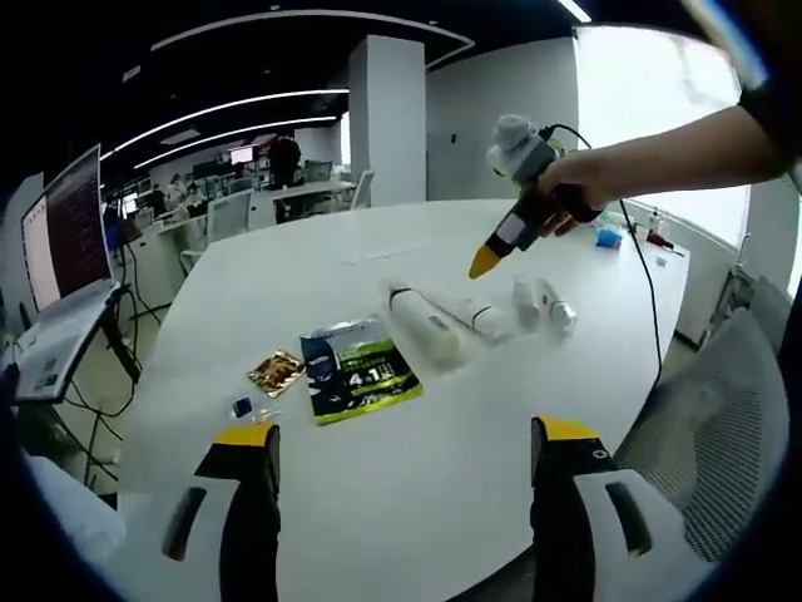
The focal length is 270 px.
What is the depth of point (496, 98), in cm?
237.4
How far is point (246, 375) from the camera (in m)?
0.28
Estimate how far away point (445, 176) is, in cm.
360.5
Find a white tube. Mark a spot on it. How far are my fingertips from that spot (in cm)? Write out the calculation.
Where the fingertips would meet: at (401, 403), depth ≈ 12.4 cm
White tube: at (414, 314), depth ≈ 34.1 cm
Forward = object depth − fingertip depth = 34.1 − 12.4 = 21.7 cm
Right of the fingertips ≈ 1.2 cm
Down from the fingertips ≈ -3.4 cm
Straight-line distance = √(forward² + right² + down²) = √(21.7² + 1.2² + (-3.4)²) = 22.0 cm
